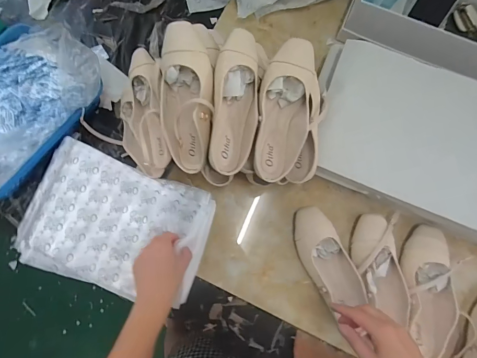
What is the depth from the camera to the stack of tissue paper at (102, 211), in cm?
56.0
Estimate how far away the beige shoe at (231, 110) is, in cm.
48.8
